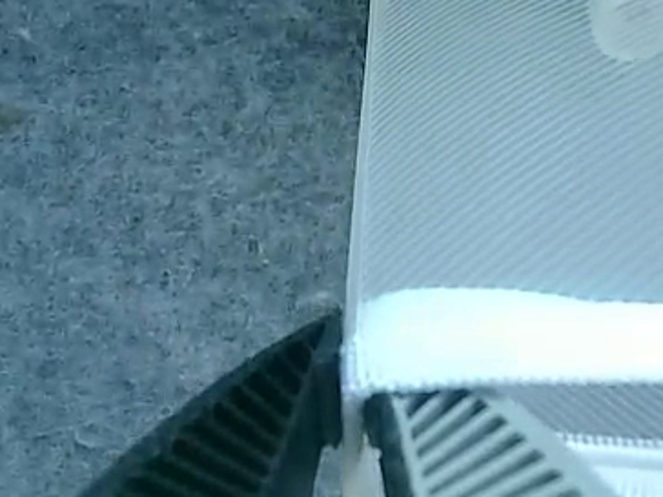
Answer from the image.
measured depth of pixel [301, 175]: 26.6 centimetres.
camera depth of pixel [164, 281]: 27.2 centimetres.
pixel [164, 281] to pixel [215, 137] dist: 5.0 centimetres.
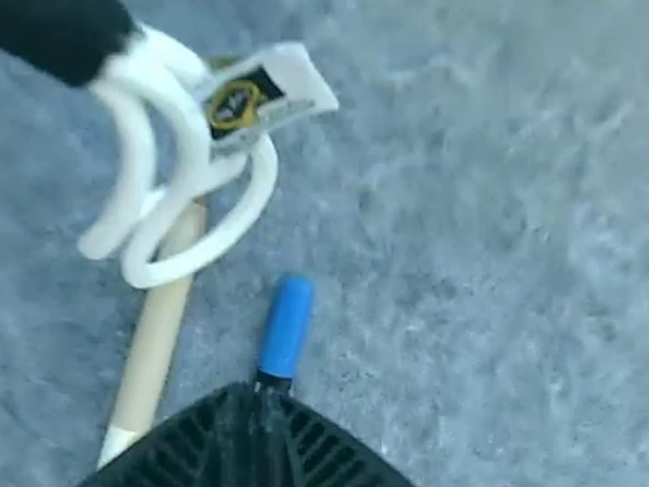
measured depth of pixel [245, 2]: 19.4 centimetres.
camera depth of pixel [461, 72]: 19.2 centimetres.
pixel [245, 2] to pixel [461, 72] dist: 6.4 centimetres.
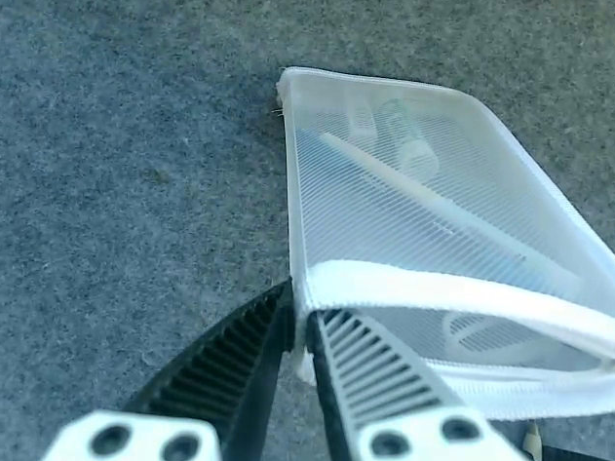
measured depth of pixel [345, 73]: 29.3 centimetres.
camera depth of pixel [137, 219]: 27.1 centimetres.
pixel [345, 73] to pixel [392, 381] dist: 24.4 centimetres.
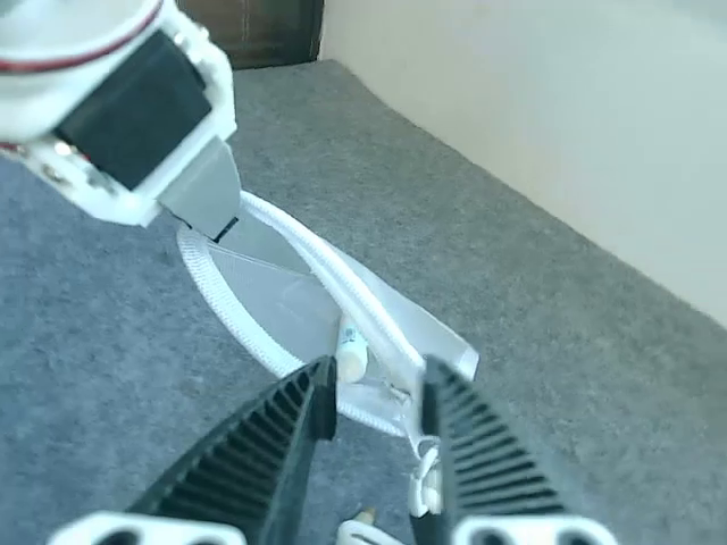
measured depth of pixel [563, 153]: 49.7 centimetres.
camera depth of pixel [599, 426]: 34.3 centimetres.
pixel [563, 153] to pixel [125, 500] dist: 45.2 centimetres.
